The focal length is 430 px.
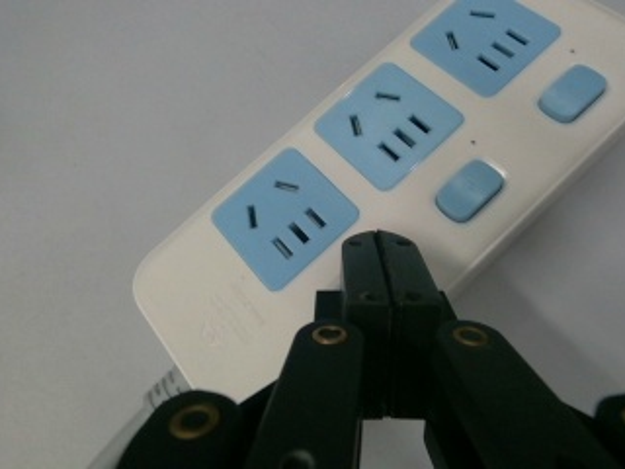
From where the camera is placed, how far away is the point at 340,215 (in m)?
0.122

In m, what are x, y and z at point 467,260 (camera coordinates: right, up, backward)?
(0.041, -0.007, -0.110)

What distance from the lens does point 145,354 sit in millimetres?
153

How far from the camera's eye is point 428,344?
0.241 feet

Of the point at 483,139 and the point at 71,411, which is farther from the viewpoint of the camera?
the point at 71,411

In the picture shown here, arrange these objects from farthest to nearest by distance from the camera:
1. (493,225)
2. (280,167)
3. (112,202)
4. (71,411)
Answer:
(112,202) → (71,411) → (280,167) → (493,225)

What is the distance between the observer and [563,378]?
12.0 cm

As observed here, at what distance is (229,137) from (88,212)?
67mm

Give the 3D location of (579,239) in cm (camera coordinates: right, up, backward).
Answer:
(8.5, -0.2, -13.1)

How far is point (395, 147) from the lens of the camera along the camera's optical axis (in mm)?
125

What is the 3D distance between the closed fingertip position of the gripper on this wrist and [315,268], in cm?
1.5

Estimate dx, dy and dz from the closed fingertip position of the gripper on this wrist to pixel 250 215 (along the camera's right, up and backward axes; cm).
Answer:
(-3.2, 1.2, -1.7)

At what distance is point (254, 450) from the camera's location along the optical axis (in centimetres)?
4.9

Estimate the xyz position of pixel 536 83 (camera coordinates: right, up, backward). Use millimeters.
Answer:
(66, 45, -121)

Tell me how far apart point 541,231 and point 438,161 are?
0.046 m

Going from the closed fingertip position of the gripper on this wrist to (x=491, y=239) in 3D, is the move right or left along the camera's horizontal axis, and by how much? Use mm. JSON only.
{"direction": "right", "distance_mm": 33}

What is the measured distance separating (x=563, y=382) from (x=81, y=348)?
0.538 feet

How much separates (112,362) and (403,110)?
5.25 inches

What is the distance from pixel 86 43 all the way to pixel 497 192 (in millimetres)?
214

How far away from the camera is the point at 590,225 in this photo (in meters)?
0.132

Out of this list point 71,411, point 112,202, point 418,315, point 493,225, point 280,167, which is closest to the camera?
point 418,315

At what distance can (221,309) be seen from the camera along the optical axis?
12.1 cm

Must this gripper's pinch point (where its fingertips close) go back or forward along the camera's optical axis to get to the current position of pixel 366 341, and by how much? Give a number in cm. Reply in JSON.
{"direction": "back", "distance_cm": 3.7}

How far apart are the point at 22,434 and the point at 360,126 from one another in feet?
0.524

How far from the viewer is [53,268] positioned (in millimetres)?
176

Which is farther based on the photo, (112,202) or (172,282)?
(112,202)

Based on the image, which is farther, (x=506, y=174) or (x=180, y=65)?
(x=180, y=65)
